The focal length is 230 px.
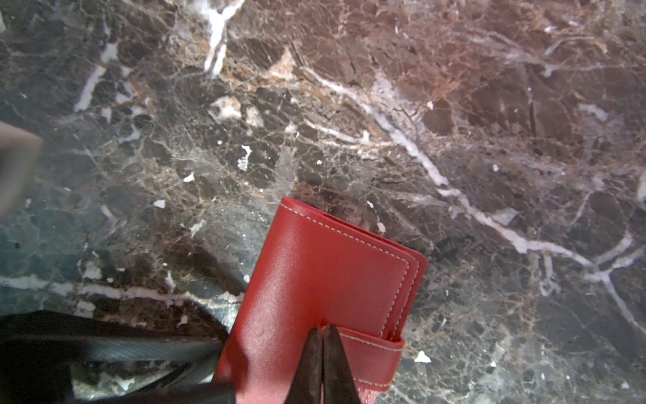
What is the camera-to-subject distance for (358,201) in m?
0.121

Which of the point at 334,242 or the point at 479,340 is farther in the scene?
the point at 479,340

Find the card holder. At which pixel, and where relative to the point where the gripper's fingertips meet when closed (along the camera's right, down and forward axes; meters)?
[315,272], offset (-0.003, -0.023, 0.007)

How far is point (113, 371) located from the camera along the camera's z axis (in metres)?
0.124

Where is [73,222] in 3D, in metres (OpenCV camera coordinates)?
(-0.133, 0.007, 0.122)

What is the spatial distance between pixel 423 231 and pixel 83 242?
0.183m

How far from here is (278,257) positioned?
10.3 centimetres

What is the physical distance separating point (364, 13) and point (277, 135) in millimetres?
74

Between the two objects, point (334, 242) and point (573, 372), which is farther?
point (573, 372)

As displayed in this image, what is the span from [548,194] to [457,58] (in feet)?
0.272

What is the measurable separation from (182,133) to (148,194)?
0.036m

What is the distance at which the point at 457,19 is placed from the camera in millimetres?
118

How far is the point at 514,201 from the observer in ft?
0.394

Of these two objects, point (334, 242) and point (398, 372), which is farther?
point (398, 372)

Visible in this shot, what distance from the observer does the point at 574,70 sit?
0.387ft

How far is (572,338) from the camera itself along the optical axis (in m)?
0.122

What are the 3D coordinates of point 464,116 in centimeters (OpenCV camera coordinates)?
(7.6, -4.5, 11.9)

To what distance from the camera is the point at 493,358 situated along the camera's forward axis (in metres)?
0.123
